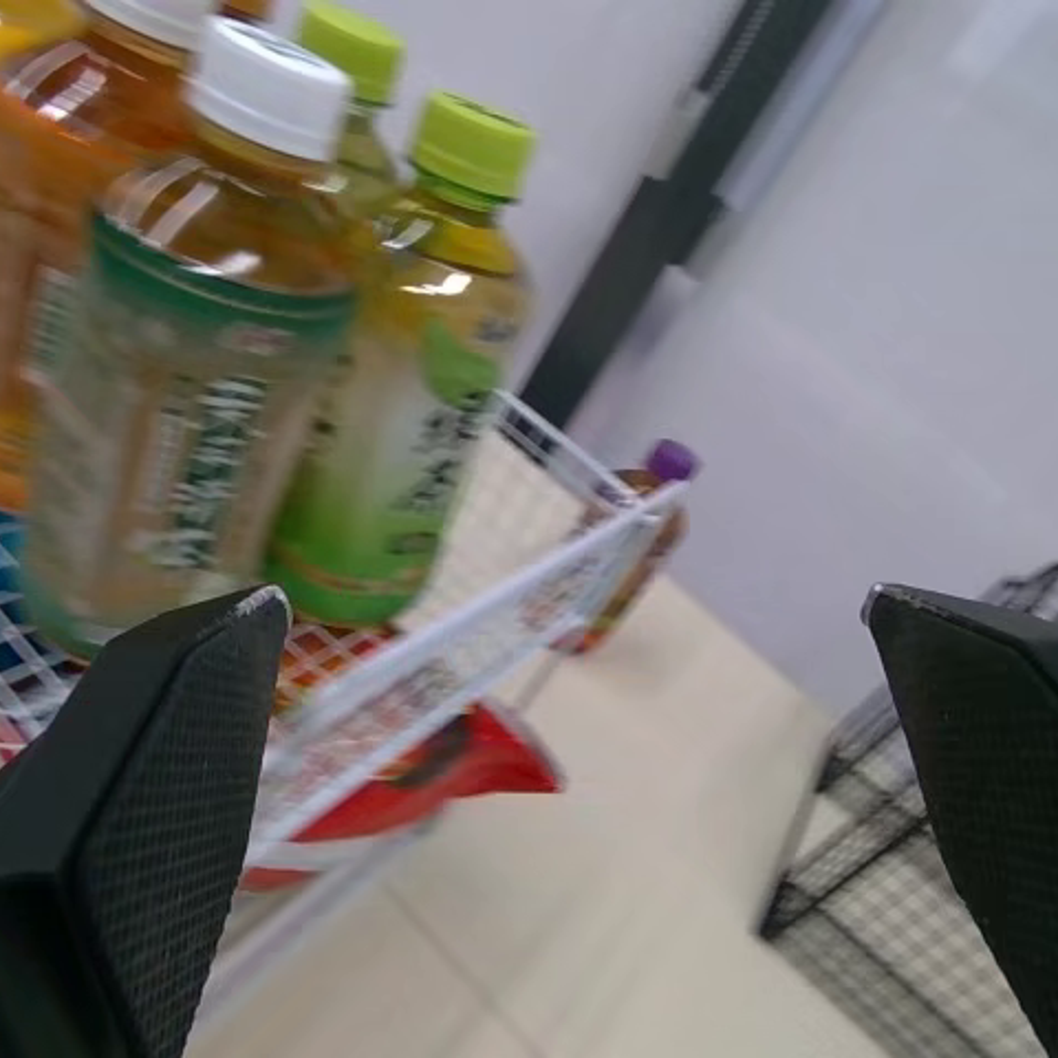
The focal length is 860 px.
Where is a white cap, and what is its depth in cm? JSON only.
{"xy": [265, 89], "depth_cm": 15.6}
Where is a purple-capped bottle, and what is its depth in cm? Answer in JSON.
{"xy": [673, 461], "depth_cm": 50.2}
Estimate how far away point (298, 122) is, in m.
0.161
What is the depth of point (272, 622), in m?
0.097
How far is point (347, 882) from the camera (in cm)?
34.4
